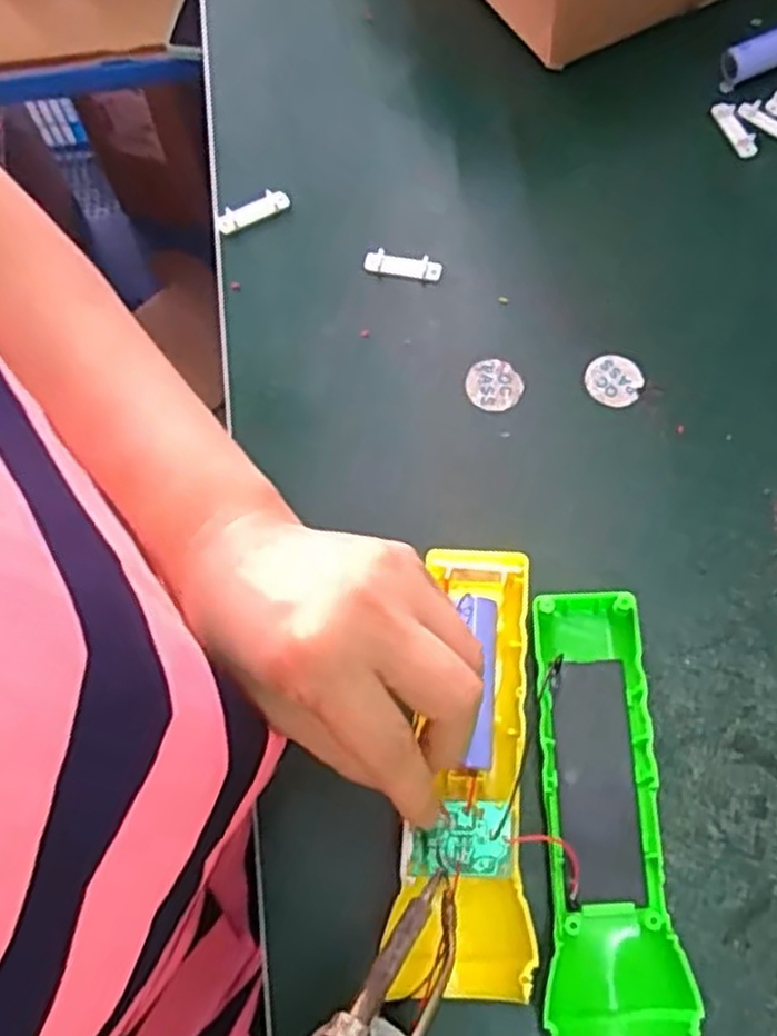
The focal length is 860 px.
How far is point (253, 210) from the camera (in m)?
0.428
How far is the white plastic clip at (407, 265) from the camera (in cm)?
42.3
